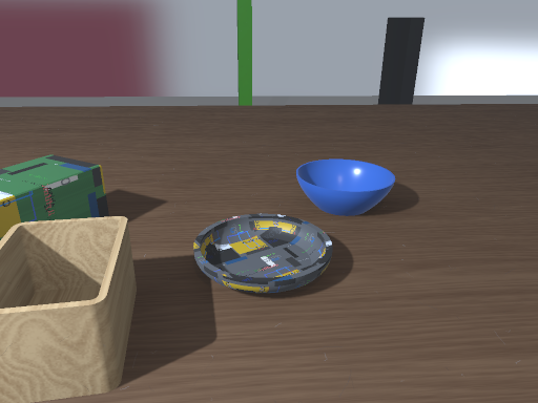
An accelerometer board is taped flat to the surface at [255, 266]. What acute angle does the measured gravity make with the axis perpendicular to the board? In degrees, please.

0°

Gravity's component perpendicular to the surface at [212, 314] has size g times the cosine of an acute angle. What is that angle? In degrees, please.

0°

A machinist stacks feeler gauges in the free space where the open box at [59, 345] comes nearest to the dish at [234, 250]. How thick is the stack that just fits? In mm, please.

38 mm

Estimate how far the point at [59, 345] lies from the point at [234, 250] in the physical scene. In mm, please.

146 mm

